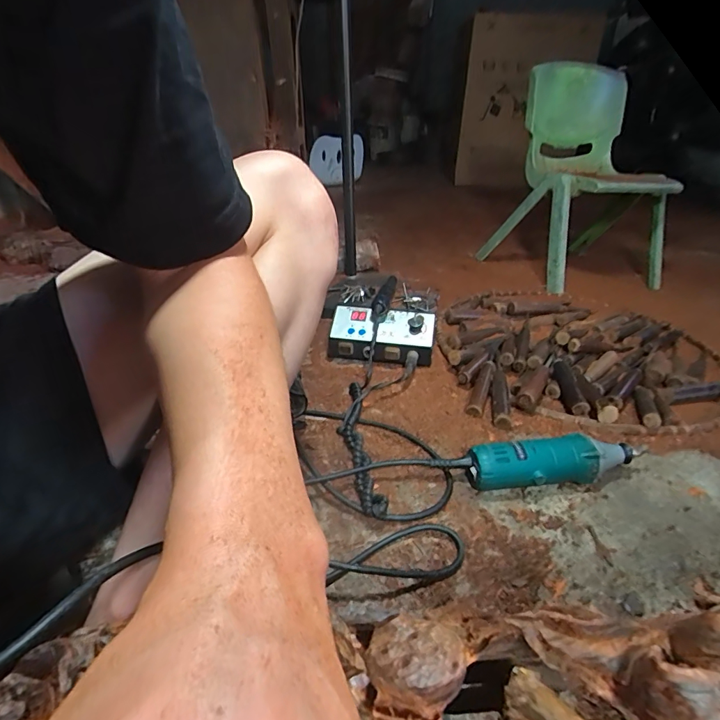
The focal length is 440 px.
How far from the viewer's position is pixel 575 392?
0.636 meters

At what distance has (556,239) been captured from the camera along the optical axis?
1058 mm

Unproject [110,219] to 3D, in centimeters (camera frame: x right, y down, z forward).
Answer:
(-13.4, -7.5, 23.5)

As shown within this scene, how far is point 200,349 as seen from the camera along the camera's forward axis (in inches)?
8.45

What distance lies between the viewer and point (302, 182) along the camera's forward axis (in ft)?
1.287

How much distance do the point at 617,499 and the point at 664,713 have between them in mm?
460

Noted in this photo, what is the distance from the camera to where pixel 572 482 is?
1.747 ft

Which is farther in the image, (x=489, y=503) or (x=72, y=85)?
(x=489, y=503)

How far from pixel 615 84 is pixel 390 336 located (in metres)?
0.963

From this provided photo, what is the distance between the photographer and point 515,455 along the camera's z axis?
1.632ft

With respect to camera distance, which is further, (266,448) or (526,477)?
(526,477)

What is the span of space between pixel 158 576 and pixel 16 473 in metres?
0.226

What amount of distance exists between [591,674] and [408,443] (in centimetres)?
45.9

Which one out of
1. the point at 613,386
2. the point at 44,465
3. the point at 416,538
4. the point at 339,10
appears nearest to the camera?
the point at 44,465

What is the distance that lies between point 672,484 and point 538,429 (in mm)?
163

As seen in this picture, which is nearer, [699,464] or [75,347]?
[75,347]

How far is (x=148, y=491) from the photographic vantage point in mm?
313

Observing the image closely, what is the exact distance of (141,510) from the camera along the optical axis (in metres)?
0.309

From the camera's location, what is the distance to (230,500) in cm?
14.7

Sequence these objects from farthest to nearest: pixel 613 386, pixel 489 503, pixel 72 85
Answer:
pixel 613 386
pixel 489 503
pixel 72 85

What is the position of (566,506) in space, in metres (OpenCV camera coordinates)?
(0.234, 0.166, 0.498)

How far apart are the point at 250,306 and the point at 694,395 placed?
2.439 feet

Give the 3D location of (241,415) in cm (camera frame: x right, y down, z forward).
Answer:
(-4.9, 2.3, 18.1)
